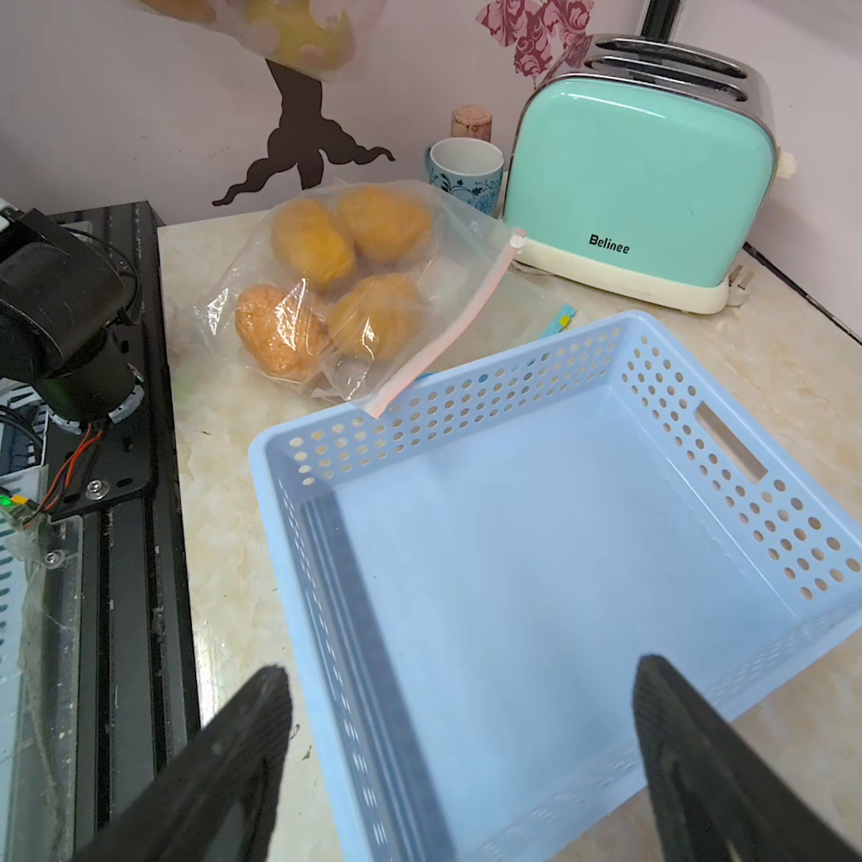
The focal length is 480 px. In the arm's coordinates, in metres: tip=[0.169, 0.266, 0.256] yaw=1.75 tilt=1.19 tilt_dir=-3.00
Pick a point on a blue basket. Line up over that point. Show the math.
Blue basket: at (758, 476)
Spot straight below the gripper: (428, 812)
Gap right in the picture ≈ 0.240 m
Gap up in the picture ≈ 0.189 m
Picture right, in the arm's axes = (cos(yaw), sin(yaw)) = (cos(1.75), sin(1.75)) = (-0.178, 0.984)
Picture up, in the arm's axes = (-sin(yaw), cos(yaw)) = (-0.984, -0.178)
Move = gap right × picture right + gap up × picture up = 0.240 × (-0.178, 0.984) + 0.189 × (-0.984, -0.178) = (-0.229, 0.203) m
Target = tip + move = (0.169, 0.266) + (-0.229, 0.203) = (-0.060, 0.469) m
Distance to move = √((-0.229)² + 0.203²) = 0.306 m
Already lined up (within 0.02 m)? 0.306 ≥ 0.02, so no
